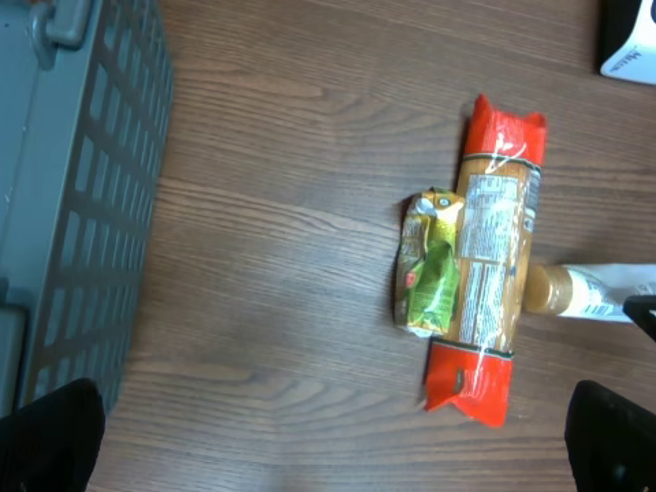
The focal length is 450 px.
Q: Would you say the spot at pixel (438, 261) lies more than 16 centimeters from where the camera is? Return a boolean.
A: True
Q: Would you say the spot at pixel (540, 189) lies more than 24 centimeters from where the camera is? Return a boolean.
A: True
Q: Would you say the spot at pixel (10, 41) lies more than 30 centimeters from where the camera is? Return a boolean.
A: True
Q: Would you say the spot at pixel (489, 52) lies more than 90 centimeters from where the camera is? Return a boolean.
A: False
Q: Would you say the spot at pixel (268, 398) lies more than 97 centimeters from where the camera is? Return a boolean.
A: False
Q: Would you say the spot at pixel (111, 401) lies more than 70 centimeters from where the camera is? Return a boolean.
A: False
